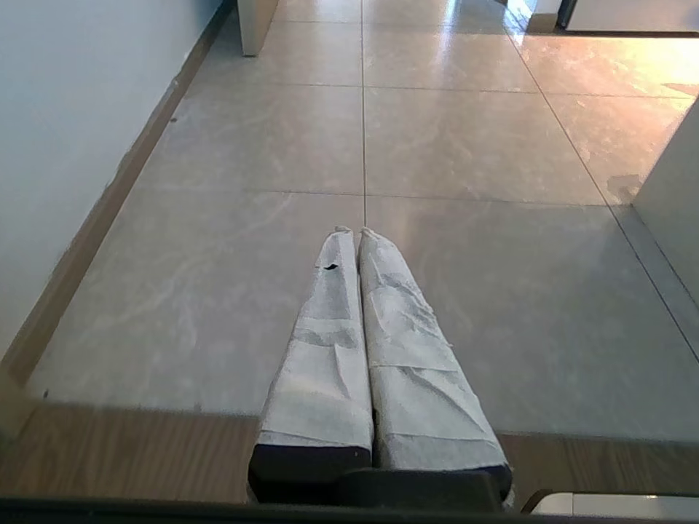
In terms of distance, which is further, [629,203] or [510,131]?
[510,131]

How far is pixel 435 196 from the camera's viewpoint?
128.0 cm

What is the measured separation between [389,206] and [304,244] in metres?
0.262

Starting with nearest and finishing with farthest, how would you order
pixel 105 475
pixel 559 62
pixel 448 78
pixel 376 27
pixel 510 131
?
pixel 105 475 < pixel 510 131 < pixel 448 78 < pixel 559 62 < pixel 376 27

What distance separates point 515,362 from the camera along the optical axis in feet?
3.030

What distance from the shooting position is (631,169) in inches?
55.85

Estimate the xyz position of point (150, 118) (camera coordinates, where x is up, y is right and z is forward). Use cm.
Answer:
(42.4, -59.1, 136.0)

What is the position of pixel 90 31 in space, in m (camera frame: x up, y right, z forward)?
(0.512, -0.574, 1.006)

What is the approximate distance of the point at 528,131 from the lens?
1.546m

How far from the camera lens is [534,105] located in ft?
5.473

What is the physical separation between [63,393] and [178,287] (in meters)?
0.299

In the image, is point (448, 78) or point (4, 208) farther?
point (448, 78)

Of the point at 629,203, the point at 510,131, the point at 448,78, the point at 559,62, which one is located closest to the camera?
the point at 629,203

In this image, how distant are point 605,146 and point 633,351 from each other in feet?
2.567

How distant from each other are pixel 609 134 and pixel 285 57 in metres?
1.188

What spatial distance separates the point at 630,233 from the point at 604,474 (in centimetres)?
65.3

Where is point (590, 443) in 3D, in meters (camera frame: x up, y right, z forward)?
(-0.306, 0.402, 0.823)

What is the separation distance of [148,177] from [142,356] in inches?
23.20

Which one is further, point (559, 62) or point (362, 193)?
point (559, 62)

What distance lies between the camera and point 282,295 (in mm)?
997

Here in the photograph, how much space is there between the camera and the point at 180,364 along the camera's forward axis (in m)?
0.864

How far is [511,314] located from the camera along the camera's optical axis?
100.8 cm

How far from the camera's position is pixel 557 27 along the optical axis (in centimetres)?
215.4
